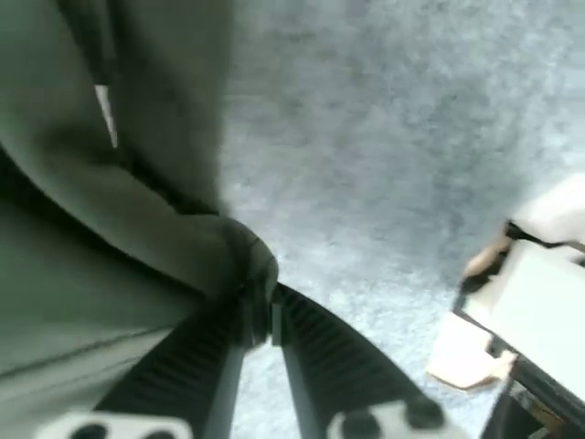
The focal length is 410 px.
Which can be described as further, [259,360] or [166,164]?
[259,360]

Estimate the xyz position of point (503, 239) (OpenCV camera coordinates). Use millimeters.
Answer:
(101, 9, 197)

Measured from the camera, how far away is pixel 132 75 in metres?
0.106

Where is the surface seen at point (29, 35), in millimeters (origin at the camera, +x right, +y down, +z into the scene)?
(-57, -40, 89)

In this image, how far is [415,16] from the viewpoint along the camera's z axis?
12.8 centimetres

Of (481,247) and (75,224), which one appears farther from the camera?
(481,247)

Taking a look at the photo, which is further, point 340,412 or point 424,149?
point 424,149

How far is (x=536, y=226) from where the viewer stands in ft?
0.650

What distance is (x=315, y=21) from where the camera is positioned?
11.7cm

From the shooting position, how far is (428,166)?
0.157m

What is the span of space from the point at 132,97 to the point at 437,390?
22.2cm

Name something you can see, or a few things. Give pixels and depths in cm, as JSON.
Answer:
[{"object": "small white label", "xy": [106, 113], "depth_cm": 10.6}]

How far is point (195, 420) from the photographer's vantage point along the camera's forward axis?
0.079 metres

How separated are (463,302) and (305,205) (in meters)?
0.117

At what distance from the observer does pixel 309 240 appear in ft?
0.490

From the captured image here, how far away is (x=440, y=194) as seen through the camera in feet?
0.546

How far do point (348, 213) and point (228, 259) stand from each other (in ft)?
0.161

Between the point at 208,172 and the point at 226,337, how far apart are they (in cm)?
4.9
